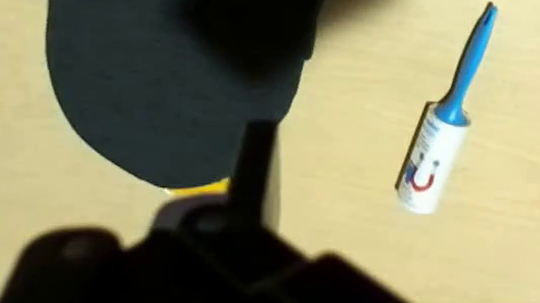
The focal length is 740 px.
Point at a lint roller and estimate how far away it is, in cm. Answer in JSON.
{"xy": [442, 129], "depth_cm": 52.8}
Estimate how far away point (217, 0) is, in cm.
51.1
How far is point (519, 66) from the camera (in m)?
0.532
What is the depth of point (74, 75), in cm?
54.0
